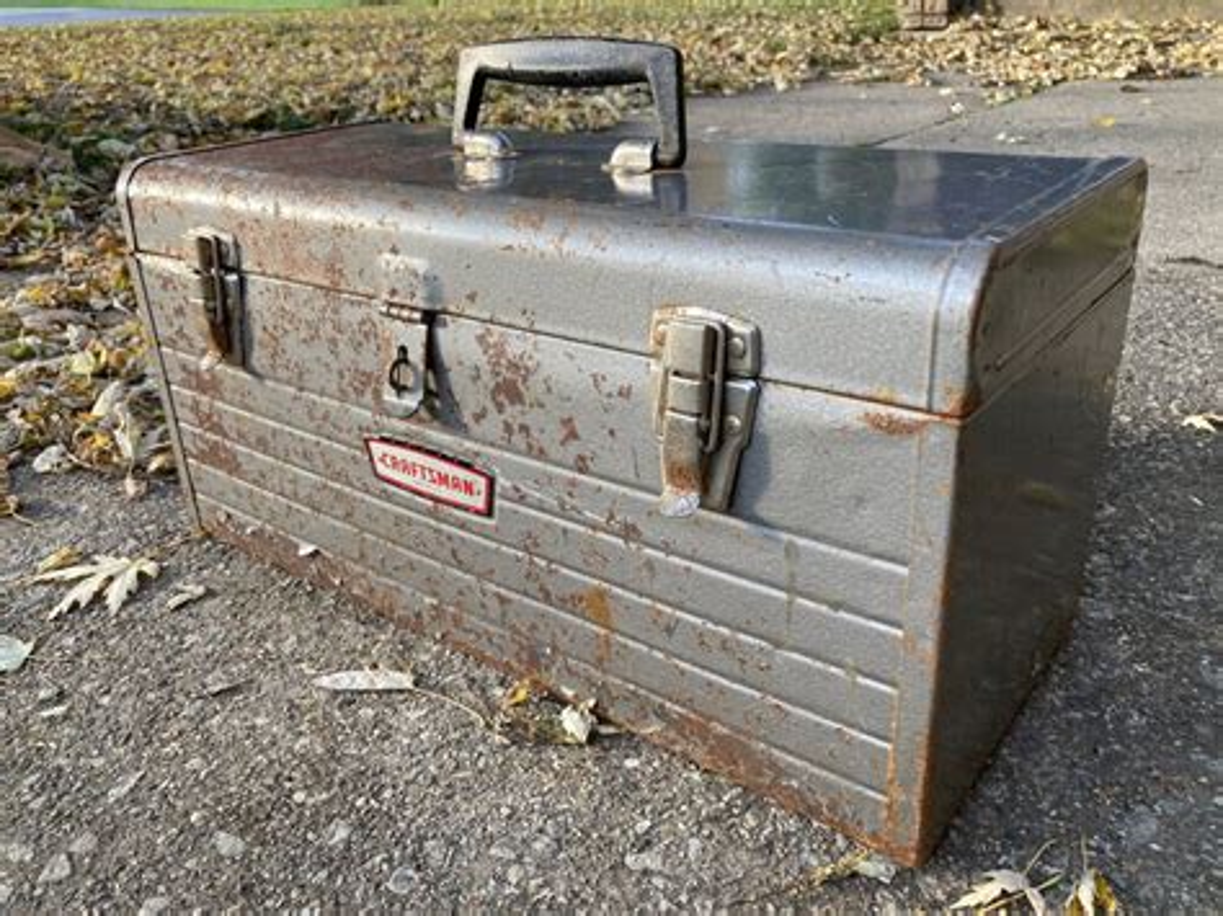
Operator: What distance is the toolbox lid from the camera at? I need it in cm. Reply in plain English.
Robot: It's 77.4 cm away.
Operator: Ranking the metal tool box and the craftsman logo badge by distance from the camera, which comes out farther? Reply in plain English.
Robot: The craftsman logo badge.
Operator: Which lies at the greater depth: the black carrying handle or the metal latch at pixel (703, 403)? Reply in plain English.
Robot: The black carrying handle, by depth.
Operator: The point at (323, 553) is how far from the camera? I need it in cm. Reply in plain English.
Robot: Roughly 105.1 cm from the viewpoint.
